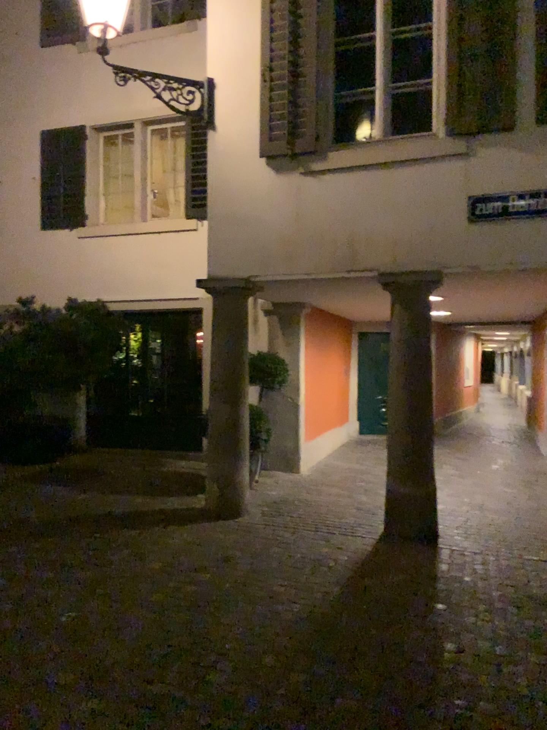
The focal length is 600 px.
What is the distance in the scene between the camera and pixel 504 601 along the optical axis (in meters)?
3.73

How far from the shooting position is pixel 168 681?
2.80 m

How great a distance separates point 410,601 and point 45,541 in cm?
270

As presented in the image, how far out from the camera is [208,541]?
15.5 ft

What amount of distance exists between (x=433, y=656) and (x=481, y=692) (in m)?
0.33

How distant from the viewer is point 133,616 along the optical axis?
135 inches

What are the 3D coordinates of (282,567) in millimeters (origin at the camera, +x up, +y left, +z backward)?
(-1472, -68, -4211)

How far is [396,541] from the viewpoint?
473 cm

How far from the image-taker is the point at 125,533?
4871mm

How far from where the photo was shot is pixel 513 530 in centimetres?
493

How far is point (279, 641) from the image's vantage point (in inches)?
125

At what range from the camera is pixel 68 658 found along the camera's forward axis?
2969 mm

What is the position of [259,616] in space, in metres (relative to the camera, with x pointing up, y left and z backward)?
(-1.50, 0.08, -3.48)

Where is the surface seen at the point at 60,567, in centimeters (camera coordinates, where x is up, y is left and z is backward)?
(-143, 145, -411)
